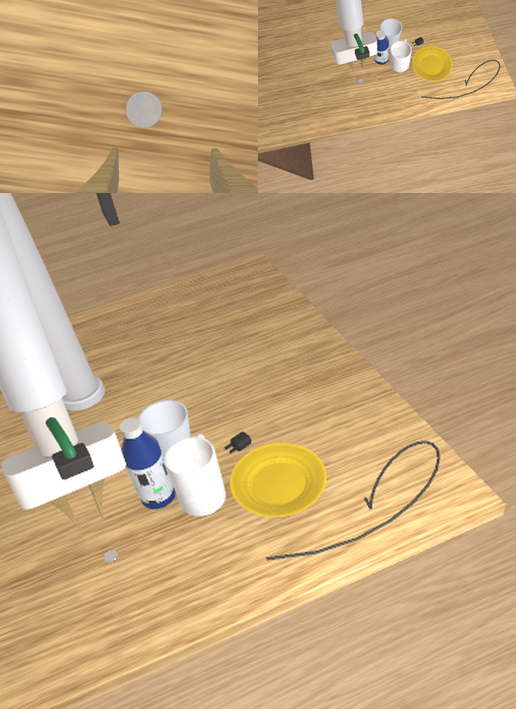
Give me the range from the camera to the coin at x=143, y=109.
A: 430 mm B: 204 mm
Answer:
B
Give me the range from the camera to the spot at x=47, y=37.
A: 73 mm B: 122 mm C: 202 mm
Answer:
C
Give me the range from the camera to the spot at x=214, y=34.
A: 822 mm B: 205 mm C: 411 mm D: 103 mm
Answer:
B
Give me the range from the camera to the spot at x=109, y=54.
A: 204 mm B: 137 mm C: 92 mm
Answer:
A
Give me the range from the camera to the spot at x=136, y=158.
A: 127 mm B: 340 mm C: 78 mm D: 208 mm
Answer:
D
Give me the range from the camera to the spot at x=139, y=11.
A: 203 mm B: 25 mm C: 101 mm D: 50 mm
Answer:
A
